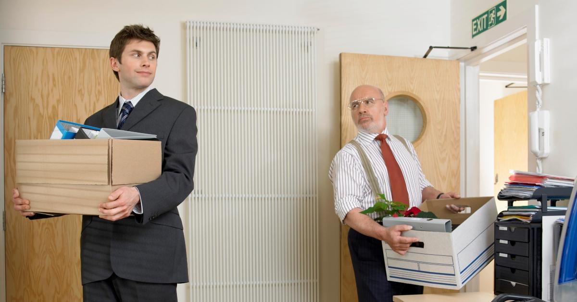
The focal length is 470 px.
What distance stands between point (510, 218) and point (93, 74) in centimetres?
254

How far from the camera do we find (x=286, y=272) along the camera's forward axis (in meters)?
3.12

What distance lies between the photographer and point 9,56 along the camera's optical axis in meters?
2.95

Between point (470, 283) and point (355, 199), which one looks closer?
point (355, 199)

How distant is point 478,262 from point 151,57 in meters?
1.37

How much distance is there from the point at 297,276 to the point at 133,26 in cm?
203

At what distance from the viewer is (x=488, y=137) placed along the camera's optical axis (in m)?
5.10

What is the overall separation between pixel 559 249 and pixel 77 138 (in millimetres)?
1296

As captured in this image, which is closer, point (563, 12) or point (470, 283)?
point (563, 12)

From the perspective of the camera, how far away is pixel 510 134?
16.0 feet

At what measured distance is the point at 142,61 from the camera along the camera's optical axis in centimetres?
162

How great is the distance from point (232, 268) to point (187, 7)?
173cm

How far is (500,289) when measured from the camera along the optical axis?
5.57 ft

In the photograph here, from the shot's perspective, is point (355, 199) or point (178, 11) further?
point (178, 11)

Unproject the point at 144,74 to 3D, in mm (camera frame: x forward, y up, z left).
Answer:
(1624, 261, 493)

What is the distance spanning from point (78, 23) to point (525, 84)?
4467 mm

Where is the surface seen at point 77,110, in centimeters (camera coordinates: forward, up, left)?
(301, 25, 134)

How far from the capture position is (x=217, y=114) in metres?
3.06

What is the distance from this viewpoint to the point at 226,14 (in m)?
3.17

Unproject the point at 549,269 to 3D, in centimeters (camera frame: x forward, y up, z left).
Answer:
(159, -40, -88)

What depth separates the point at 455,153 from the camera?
10.7 feet
